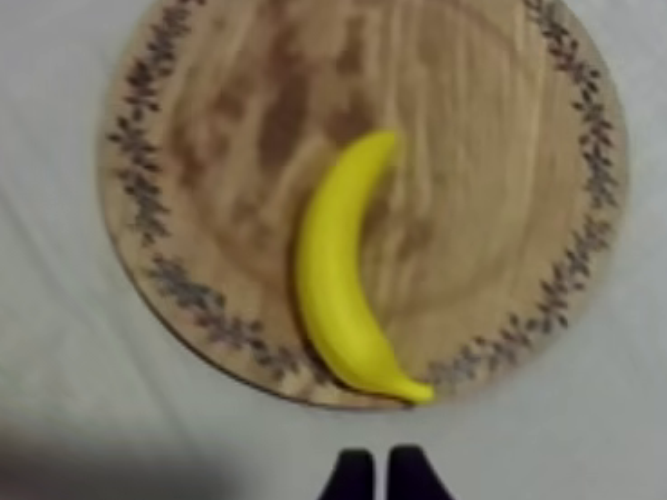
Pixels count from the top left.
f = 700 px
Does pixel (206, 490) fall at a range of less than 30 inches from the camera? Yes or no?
Yes
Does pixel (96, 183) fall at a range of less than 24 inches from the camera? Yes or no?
Yes
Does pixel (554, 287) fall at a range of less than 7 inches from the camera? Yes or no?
No
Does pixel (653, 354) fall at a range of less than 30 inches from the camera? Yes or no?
Yes
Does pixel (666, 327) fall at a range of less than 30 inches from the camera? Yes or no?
Yes
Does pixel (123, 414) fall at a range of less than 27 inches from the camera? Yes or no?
Yes
